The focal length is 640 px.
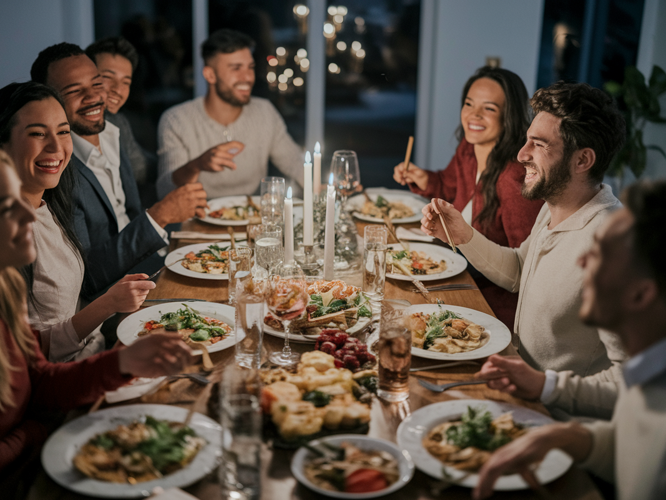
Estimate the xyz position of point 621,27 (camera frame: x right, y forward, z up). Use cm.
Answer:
(228, 511, 175)

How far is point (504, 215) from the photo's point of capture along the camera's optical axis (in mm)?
2542

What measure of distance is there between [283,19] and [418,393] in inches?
170

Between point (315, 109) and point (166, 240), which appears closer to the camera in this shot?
point (166, 240)

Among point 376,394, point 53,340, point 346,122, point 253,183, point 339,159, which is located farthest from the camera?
point 346,122

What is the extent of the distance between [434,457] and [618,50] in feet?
16.2

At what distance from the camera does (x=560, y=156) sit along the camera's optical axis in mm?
1858

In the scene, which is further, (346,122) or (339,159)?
(346,122)

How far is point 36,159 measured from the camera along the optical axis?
6.00 feet

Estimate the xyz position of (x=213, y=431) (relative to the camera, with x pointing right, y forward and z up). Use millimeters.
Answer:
(-218, 1157, -330)

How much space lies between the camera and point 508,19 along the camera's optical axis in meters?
4.86

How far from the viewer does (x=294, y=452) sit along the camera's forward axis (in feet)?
3.69

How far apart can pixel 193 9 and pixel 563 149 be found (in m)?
3.81

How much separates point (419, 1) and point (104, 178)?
132 inches

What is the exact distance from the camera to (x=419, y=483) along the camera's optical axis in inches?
41.5

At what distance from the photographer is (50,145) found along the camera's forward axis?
184cm

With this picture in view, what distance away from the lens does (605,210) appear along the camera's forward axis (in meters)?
1.79

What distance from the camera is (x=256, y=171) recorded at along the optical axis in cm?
385

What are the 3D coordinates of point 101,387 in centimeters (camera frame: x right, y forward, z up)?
(-46, 126, -27)

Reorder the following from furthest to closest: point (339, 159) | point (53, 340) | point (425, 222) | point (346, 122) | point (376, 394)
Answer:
point (346, 122), point (339, 159), point (425, 222), point (53, 340), point (376, 394)

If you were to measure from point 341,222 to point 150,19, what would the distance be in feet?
10.9

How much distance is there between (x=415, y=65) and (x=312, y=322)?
13.8 ft
